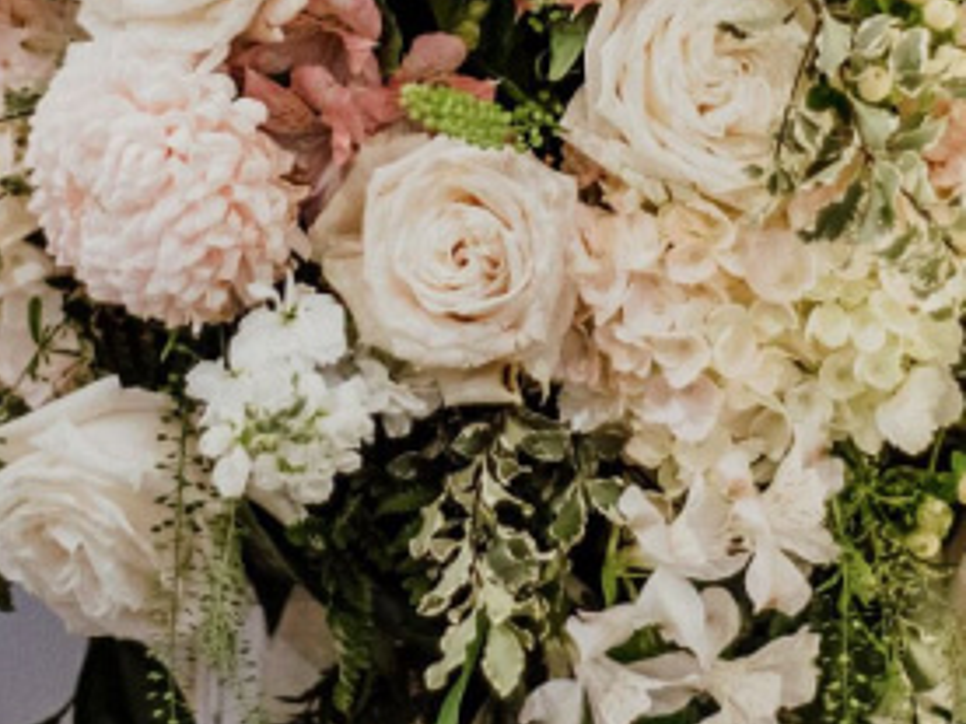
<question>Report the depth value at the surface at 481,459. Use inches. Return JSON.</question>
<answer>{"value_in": 41}</answer>
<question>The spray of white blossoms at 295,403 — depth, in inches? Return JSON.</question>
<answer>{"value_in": 40}</answer>
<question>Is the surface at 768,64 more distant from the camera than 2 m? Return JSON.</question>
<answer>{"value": false}</answer>
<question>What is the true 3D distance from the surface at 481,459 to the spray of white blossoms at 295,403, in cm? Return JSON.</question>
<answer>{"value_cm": 7}</answer>
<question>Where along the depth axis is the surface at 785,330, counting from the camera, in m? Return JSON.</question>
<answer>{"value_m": 1.05}</answer>
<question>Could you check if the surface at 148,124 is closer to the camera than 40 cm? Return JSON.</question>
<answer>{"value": false}</answer>
